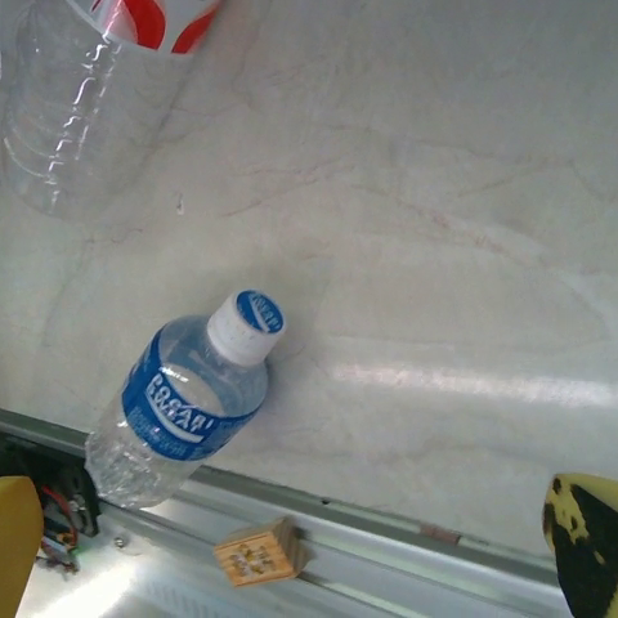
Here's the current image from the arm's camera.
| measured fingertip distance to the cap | 127mm |
